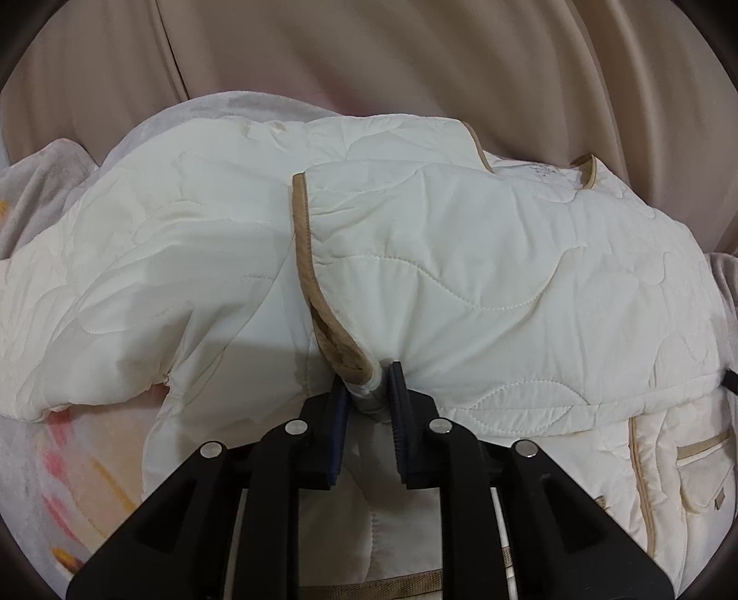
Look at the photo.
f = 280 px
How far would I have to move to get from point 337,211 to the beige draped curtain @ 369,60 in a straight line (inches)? Approx. 8.7 inches.
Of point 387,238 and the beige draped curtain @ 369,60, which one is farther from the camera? The beige draped curtain @ 369,60.
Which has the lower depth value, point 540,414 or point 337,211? Point 540,414.
